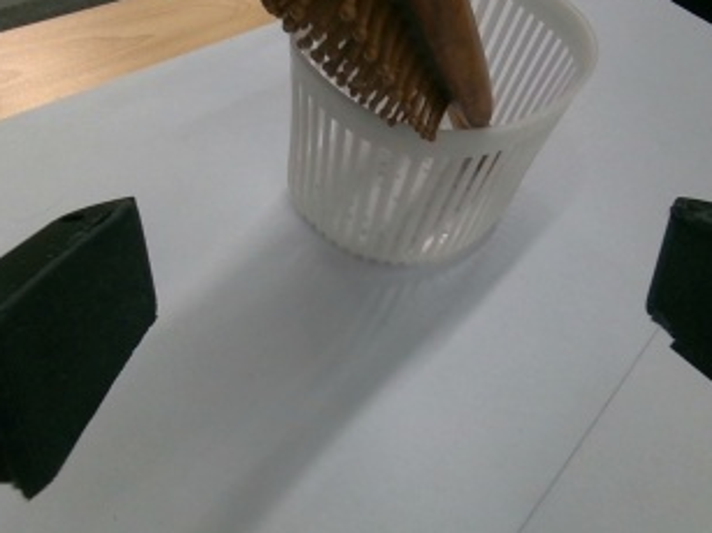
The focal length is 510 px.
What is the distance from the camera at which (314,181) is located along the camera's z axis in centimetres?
21.9

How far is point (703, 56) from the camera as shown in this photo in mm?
416

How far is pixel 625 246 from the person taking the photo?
0.909ft

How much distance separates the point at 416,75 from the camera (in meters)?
0.13

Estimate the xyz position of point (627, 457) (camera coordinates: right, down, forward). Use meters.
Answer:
(0.115, 0.081, 0.209)

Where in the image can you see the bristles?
(365,54)

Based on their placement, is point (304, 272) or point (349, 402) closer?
point (349, 402)

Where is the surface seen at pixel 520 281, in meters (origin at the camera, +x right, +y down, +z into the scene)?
(0.083, 0.008, 0.252)

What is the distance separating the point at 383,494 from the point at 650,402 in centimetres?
13.2

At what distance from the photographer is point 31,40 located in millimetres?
317

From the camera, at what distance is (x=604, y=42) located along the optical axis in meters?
0.40

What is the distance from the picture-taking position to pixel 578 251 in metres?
0.27

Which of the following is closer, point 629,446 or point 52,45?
point 629,446

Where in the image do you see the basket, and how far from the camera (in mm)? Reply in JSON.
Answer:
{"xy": [434, 158], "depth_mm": 176}

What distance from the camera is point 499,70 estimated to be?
26.4 cm

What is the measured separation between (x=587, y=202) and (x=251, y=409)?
0.22 m

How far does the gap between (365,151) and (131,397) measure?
0.13m

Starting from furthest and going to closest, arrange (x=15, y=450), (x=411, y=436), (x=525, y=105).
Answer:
1. (x=525, y=105)
2. (x=411, y=436)
3. (x=15, y=450)

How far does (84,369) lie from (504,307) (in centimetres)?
20.3
